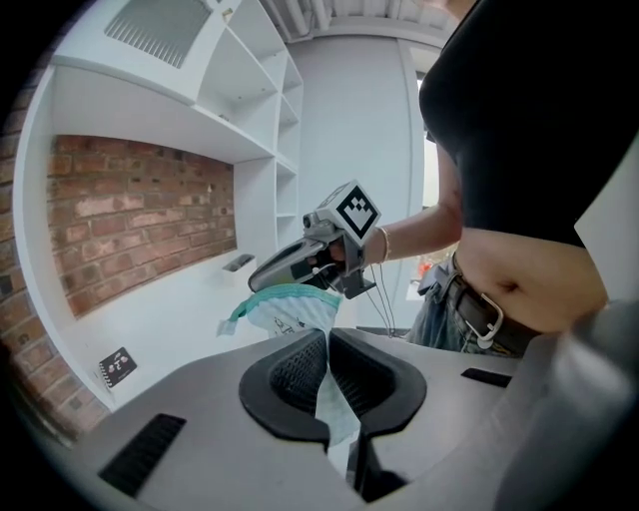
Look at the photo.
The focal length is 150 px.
What distance is pixel 305,353 from the camera at?
Answer: 3.0 in
Camera-to-pixel 369,235 range?
Answer: 7.7 in
Is pixel 207,353 at a shallower depth than pixel 382,134? (Y/N)
Answer: Y
